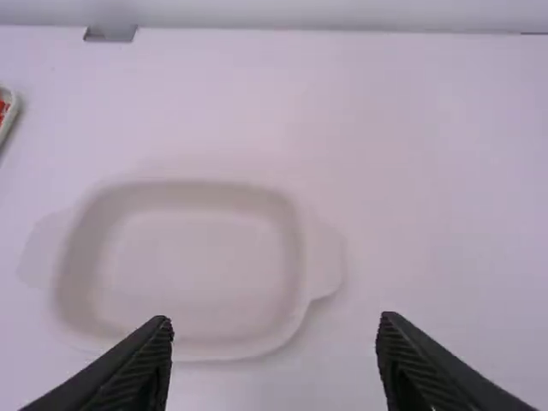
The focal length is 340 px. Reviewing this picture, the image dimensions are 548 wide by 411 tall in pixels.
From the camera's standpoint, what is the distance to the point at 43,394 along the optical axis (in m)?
0.241

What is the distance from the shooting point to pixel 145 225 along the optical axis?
11.89 inches

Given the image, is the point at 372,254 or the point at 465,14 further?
the point at 465,14

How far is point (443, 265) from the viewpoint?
28.9cm

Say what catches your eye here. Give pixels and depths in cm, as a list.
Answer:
- small grey bracket (110,33): 44.5 cm

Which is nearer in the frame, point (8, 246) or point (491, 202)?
point (8, 246)

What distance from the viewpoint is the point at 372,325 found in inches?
10.42

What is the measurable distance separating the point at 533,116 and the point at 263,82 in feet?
1.015

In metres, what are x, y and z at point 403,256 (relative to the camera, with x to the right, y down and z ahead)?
(0.112, 0.041, 0.293)

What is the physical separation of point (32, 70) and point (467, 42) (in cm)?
55.0

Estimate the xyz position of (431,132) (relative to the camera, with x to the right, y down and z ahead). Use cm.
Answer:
(17.0, -8.4, 36.1)

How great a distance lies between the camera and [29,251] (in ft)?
0.816

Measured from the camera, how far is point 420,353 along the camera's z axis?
6.8 centimetres

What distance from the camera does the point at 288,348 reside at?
0.254 m

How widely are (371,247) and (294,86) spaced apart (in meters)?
0.212

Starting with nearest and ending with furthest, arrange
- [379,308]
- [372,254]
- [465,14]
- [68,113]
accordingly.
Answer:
[379,308] < [372,254] < [68,113] < [465,14]

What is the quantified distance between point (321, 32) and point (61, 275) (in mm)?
413

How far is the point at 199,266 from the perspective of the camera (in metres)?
0.285
